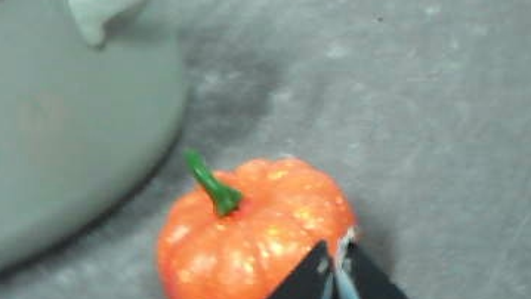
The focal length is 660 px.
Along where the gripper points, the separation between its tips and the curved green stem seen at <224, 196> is 120 mm.
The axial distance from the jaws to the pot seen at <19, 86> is 160 mm.
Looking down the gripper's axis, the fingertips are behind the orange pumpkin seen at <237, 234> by 107 mm.
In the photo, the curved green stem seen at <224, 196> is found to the left of the gripper.
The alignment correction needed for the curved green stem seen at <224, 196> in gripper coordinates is 44 mm left and 48 mm down.
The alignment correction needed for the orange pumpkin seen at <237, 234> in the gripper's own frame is 37 mm left and 57 mm down.
